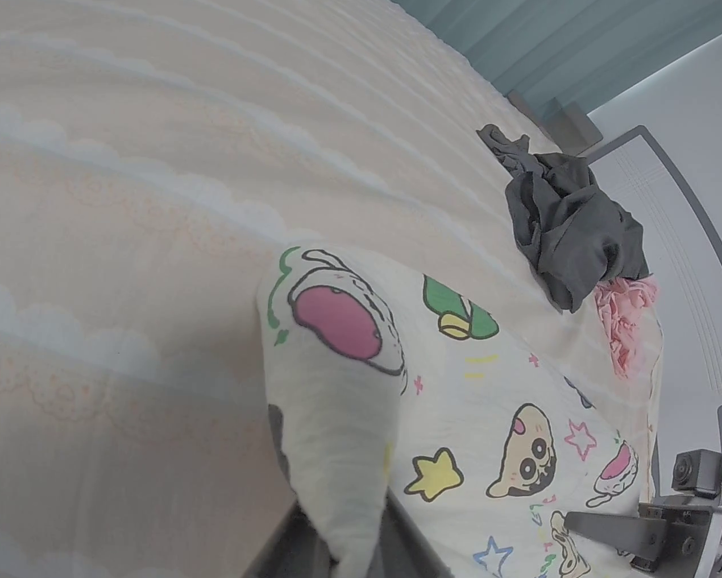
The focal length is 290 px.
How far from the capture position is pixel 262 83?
183 millimetres

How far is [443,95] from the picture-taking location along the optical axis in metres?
0.425

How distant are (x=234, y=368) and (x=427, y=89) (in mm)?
462

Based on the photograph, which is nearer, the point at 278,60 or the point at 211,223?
the point at 211,223

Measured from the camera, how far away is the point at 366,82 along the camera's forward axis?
28.0cm

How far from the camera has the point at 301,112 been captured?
19.2cm

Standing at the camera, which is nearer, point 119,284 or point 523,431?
point 119,284

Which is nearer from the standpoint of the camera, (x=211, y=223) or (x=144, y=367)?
(x=144, y=367)

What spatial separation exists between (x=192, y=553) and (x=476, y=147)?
49.3 cm

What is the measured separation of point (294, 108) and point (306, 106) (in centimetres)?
1.3

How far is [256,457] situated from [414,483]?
5.9 centimetres

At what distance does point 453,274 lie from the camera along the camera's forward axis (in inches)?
8.45

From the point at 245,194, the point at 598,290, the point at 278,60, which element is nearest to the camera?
the point at 245,194

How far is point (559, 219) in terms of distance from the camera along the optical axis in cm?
35.8

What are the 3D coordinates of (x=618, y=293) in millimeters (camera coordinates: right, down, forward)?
(570, -5, 532)

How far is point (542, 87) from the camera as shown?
1.243 meters

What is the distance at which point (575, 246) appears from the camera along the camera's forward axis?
290 mm

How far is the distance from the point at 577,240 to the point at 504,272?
0.113 m

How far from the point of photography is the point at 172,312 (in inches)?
3.79

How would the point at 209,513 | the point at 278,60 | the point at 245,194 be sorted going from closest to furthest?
the point at 209,513 < the point at 245,194 < the point at 278,60

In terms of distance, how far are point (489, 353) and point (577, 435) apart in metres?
0.081

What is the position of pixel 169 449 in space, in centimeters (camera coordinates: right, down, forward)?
(-6.4, 5.2, 7.7)

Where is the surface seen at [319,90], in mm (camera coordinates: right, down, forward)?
(-32, -166, 221)
